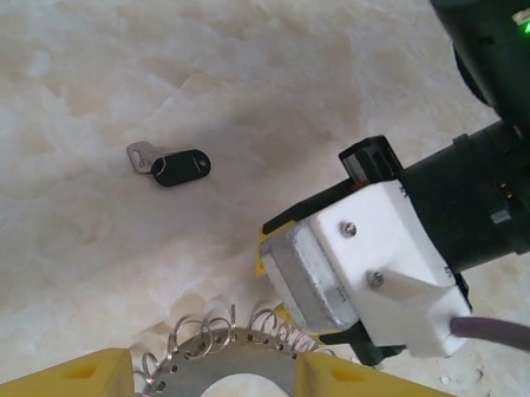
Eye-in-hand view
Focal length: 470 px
The small key near (x=175, y=169), left or right of the fingertips, and how much, in cm? Round it. Answer: 3 to the left
Looking down the gripper's axis, how far ahead of the tips is the small key near (x=175, y=169), in cm? Round it. Leave out the unit. Answer: 24
